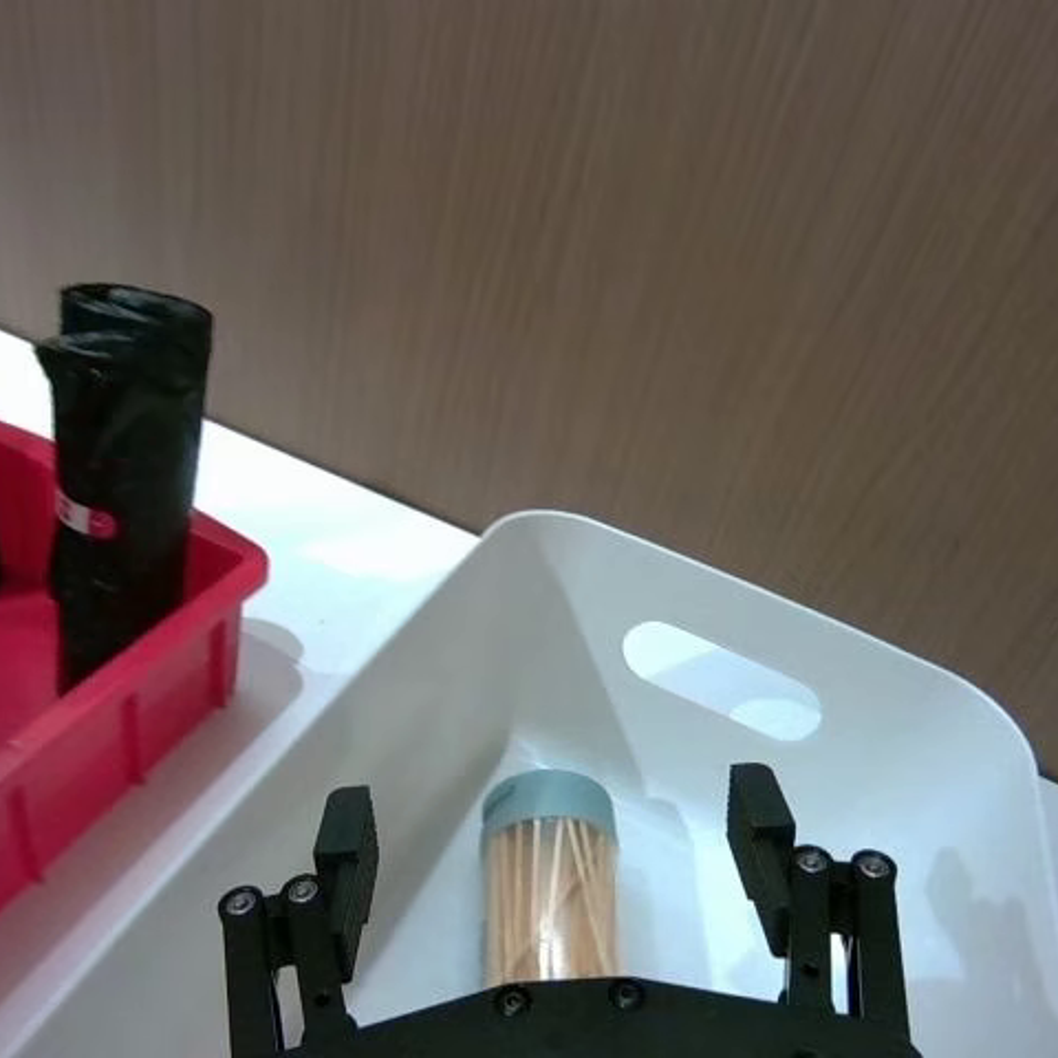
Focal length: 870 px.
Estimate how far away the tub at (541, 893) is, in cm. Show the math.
Actual span ≈ 4.5 cm
Opposite edges: (484, 878), (616, 876)
Apparent span = √((616 - 484)² + (878 - 876)²) = 132 px
Depth = focal length × actual span / apparent span = 870 × 4.5 / 132 = 29.7 cm
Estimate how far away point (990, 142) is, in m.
0.328
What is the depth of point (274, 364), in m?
0.506
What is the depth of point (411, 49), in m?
0.392
